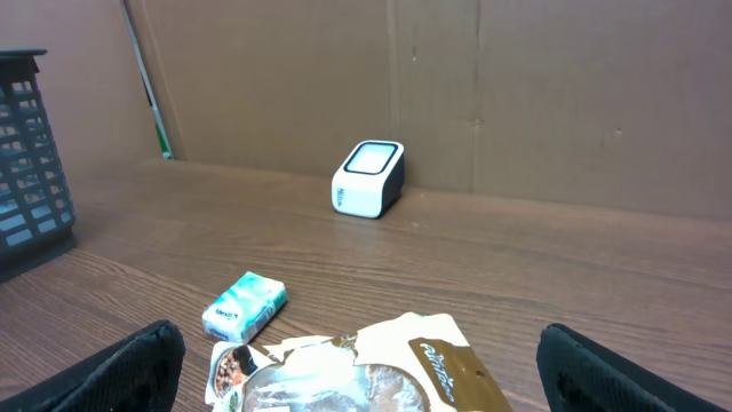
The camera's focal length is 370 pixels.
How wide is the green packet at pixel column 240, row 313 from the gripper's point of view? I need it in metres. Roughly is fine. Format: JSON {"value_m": 0.08}
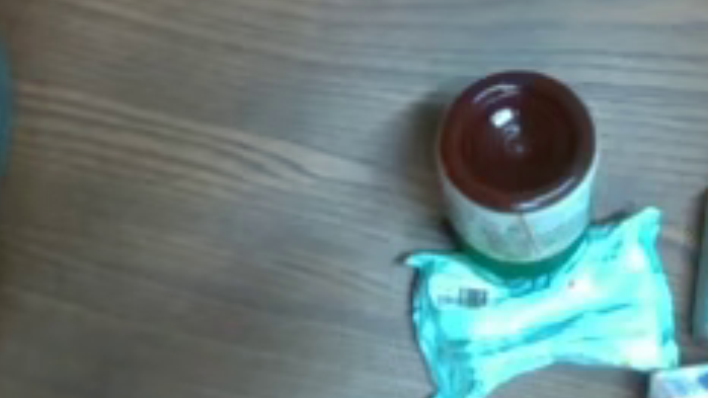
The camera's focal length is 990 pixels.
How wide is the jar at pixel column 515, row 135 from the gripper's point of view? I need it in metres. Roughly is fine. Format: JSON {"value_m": 0.06}
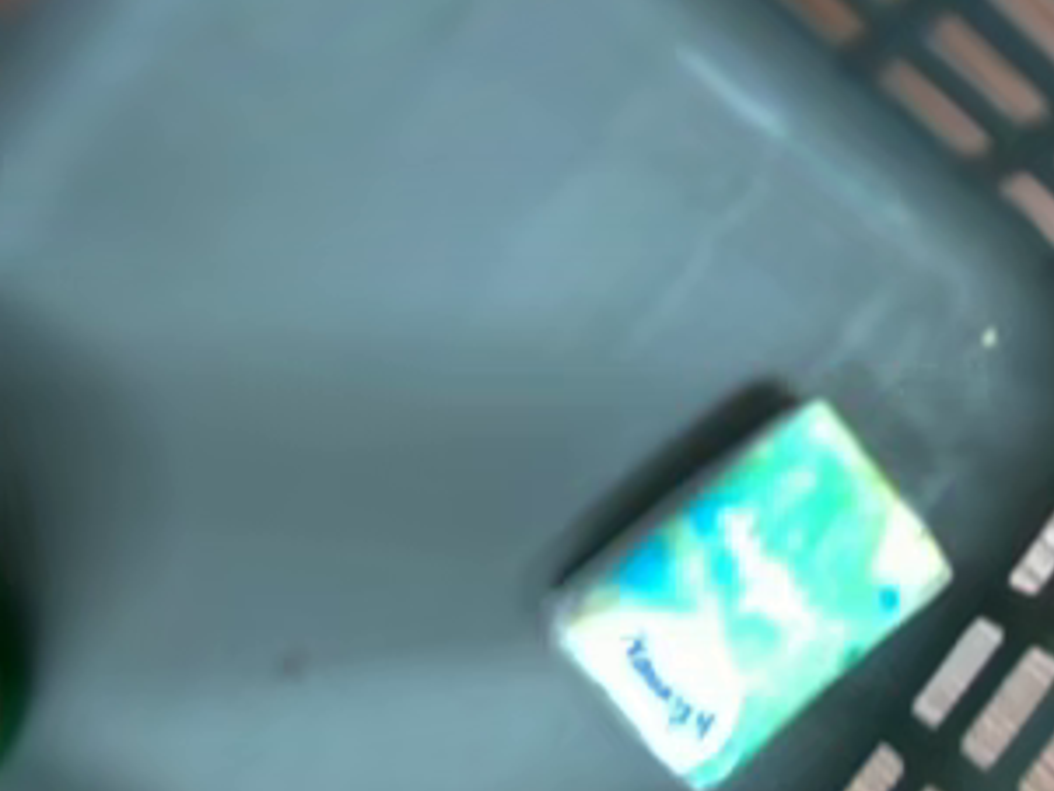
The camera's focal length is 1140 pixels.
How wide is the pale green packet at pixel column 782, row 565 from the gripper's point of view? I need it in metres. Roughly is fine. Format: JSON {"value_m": 0.05}
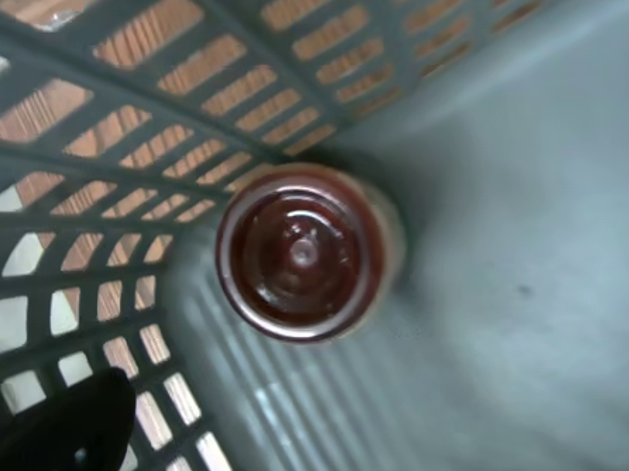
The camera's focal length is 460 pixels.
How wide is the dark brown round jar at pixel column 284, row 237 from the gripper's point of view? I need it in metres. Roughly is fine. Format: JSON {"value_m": 0.07}
